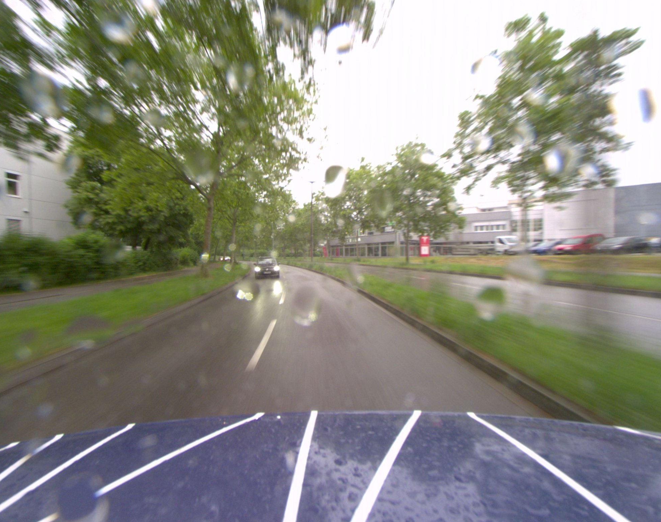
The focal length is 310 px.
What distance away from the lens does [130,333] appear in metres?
6.52

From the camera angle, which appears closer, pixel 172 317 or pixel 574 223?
pixel 172 317

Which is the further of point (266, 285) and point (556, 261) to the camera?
point (556, 261)

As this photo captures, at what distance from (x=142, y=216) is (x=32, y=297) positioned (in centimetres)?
1545

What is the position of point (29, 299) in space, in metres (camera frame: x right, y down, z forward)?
(-11.91, 1.50, 11.40)

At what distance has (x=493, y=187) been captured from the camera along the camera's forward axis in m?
22.5

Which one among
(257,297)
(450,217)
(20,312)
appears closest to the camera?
(20,312)

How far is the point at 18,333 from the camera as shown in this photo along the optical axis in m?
5.94

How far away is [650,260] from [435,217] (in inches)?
604

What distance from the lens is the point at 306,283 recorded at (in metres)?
18.0

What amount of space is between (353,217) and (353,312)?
36.9 meters

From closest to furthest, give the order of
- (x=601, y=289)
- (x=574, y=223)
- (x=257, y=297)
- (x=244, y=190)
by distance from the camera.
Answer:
(x=601, y=289)
(x=257, y=297)
(x=244, y=190)
(x=574, y=223)

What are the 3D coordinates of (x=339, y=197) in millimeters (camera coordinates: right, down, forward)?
(1051, -8919, 43022)

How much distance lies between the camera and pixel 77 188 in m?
26.0

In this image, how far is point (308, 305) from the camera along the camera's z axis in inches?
404

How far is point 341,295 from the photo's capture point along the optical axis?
39.6ft

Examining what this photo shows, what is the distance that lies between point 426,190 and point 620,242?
28.1m

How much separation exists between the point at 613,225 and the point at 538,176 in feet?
52.4

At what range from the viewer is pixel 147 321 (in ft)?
24.4

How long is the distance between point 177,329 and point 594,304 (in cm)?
777

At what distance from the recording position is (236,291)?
14.9 metres

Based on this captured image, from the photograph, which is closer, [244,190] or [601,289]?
[601,289]

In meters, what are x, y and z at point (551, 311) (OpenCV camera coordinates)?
(5.79, 1.32, 8.38)
